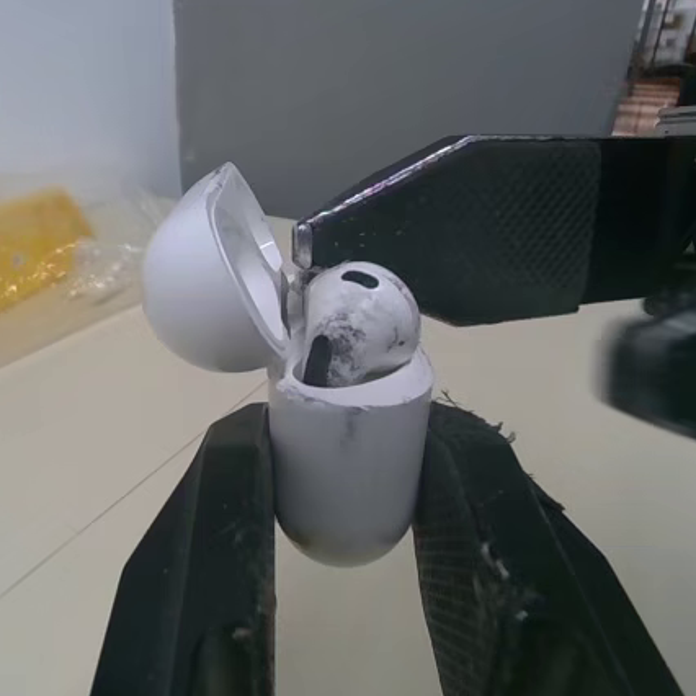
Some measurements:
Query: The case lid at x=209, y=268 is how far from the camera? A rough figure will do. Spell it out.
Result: seventy millimetres
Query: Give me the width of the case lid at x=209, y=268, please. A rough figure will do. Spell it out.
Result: eighteen millimetres
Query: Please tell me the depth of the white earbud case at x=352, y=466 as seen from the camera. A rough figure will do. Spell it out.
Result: seventy-three millimetres
